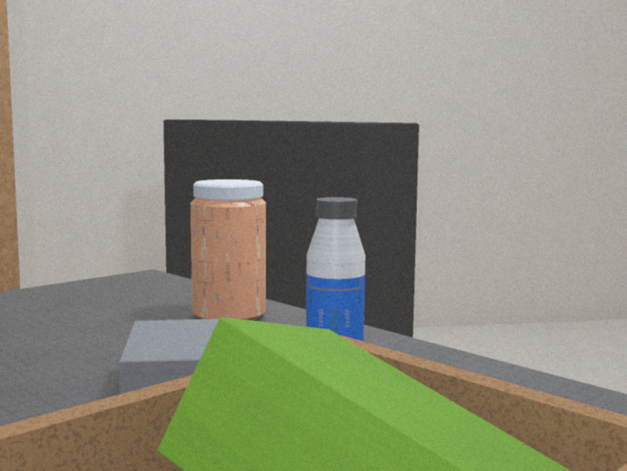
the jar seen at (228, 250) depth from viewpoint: 74.3 cm
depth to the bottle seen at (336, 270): 57.3 cm
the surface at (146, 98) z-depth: 281.2 cm
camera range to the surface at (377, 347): 42.8 cm
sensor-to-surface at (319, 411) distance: 27.6 cm
